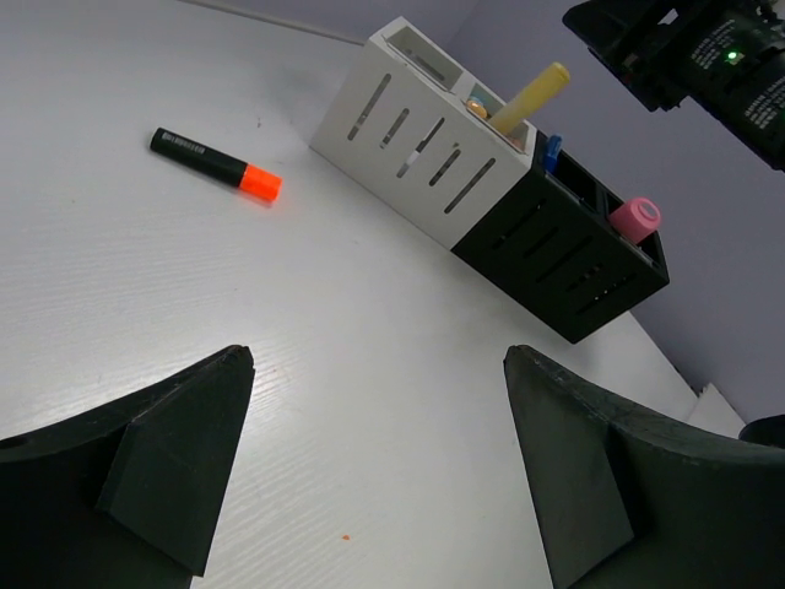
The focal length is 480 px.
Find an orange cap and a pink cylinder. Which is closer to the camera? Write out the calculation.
Orange cap: at (260, 183), depth ~ 40.4 cm
Pink cylinder: at (635, 220), depth ~ 49.1 cm
Compare the depths: 40.4 < 49.1
Closer: orange cap
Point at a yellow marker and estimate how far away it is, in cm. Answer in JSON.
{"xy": [555, 76], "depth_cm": 41.2}
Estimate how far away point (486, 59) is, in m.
0.862
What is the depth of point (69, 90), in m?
0.365
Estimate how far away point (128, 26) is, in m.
0.449
